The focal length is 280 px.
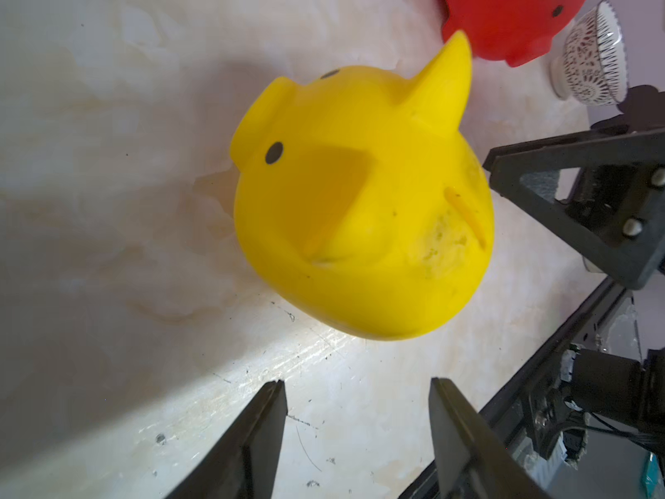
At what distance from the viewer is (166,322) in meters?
0.14

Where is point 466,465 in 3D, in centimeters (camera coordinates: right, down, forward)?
(3.3, 4.9, 6.8)

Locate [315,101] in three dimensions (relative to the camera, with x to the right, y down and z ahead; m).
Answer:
(-0.005, -0.044, 0.086)

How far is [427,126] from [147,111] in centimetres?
13.0

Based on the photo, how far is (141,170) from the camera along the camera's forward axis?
5.30 inches

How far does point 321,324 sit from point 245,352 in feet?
0.15

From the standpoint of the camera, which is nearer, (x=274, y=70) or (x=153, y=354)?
(x=153, y=354)

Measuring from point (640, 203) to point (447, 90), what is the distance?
0.11m

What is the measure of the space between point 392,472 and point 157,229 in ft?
0.69

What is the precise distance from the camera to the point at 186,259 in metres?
0.14

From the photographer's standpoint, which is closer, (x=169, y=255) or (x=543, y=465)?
(x=169, y=255)

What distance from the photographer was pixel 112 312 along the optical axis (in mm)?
129

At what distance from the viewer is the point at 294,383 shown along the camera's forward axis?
16.7cm

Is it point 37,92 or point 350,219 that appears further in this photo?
point 37,92

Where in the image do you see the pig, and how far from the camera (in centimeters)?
[358,215], 6.9 centimeters

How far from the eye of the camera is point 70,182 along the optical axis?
4.85 inches

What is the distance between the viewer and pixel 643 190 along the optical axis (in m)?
0.11

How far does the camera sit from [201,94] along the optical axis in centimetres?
14.7
